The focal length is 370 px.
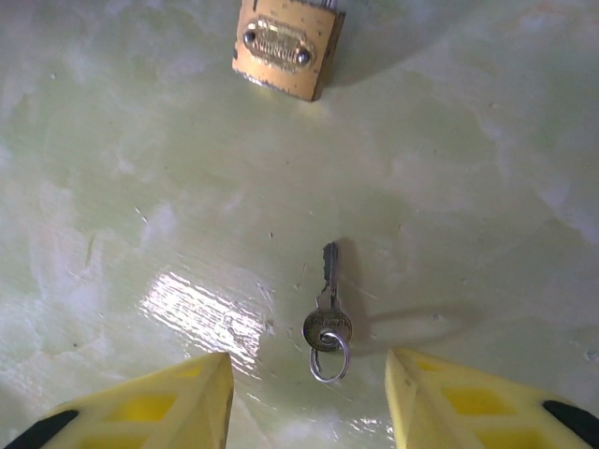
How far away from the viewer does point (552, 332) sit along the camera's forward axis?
0.104 meters

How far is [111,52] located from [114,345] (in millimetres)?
110

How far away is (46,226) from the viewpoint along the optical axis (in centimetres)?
14.2

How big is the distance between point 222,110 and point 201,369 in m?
0.085

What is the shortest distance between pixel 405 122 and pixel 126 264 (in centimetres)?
10.9

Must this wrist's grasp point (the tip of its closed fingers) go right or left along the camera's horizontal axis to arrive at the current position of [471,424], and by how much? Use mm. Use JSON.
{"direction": "right", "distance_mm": 26}

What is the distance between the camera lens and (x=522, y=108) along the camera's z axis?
106 millimetres

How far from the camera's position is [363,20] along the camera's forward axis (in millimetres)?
116

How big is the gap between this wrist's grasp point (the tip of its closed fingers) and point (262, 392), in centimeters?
3.9

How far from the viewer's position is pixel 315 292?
0.119 m

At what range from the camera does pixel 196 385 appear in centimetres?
7.2

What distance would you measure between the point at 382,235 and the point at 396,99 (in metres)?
0.043

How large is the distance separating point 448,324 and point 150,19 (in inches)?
5.80

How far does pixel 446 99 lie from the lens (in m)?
0.110

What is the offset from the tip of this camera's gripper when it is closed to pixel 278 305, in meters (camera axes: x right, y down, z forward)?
(-0.010, -0.010, 0.029)

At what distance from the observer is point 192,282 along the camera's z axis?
0.128 m

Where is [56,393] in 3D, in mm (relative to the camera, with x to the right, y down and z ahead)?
(-95, 65, 140)

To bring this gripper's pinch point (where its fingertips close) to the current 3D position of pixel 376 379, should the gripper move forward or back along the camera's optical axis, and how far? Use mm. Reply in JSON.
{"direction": "forward", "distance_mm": 22}

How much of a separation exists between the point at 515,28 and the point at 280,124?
7.6 cm

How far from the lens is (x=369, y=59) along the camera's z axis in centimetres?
11.5

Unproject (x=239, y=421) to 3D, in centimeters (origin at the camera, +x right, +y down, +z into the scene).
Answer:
(-2.2, 6.7, 12.4)

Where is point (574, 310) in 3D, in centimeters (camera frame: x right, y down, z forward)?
(7.8, 2.4, 10.3)
